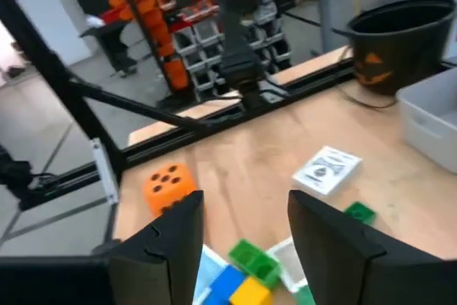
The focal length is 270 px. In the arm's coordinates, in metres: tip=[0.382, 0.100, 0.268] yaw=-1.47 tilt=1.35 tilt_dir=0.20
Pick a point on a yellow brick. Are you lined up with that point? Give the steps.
Yellow brick: at (253, 293)
Where the gripper would land if lowered straight down: below the image
Offset right in the image ≈ -0.062 m
Offset up in the image ≈ 0.086 m
Image right, in the arm's axes = (cos(yaw), sin(yaw)) = (cos(-1.47), sin(-1.47)) = (0.101, -0.995)
Image up, in the arm's axes = (-sin(yaw), cos(yaw)) = (0.995, 0.101)
Move = offset right · image right + offset up · image up = -0.062 · (0.101, -0.995) + 0.086 · (0.995, 0.101) = (0.079, 0.070) m
Target = tip + move = (0.382, 0.100) + (0.079, 0.070) = (0.461, 0.170) m
Distance to move = √(0.079² + 0.070²) = 0.106 m
Lined up (within 0.02 m)? 0.106 ≥ 0.02, so no
